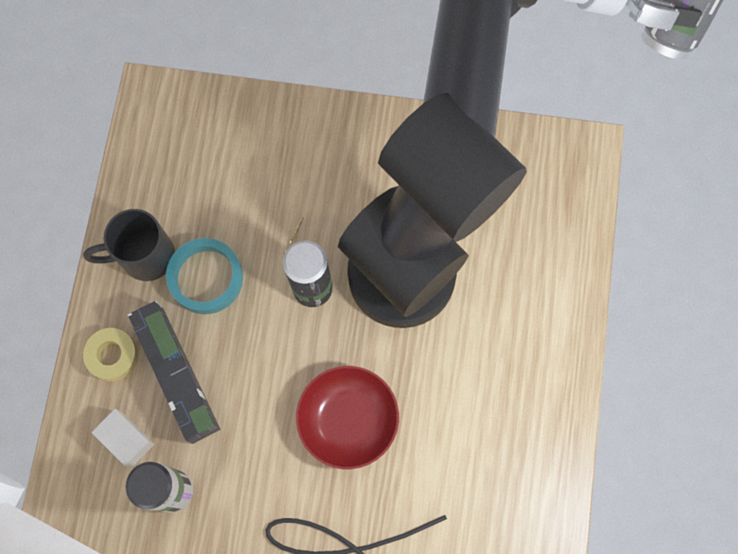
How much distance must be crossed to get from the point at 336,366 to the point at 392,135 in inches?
14.68

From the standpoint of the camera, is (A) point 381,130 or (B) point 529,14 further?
(B) point 529,14

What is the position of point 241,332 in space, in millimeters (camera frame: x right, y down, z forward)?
(-167, 72, 1290)

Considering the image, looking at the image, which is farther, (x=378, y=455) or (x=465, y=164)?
(x=378, y=455)

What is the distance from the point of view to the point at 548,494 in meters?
1.229

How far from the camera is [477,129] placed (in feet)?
3.354

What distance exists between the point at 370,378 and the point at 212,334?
0.715ft

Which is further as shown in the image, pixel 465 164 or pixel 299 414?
pixel 299 414

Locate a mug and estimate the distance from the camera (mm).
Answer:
(135,244), 1320 mm

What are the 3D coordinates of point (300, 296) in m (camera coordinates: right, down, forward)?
(-0.087, 0.025, 1.248)

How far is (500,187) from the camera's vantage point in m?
1.005

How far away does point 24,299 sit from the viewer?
2.292 meters

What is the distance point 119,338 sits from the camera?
50.05 inches

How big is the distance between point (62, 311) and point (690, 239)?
147.1 cm

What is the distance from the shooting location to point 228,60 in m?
2.441

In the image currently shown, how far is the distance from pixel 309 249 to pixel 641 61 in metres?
1.529

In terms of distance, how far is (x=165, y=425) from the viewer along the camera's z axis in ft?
4.135

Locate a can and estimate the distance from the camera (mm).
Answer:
(158,487), 1108 mm

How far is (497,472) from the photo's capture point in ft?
4.059
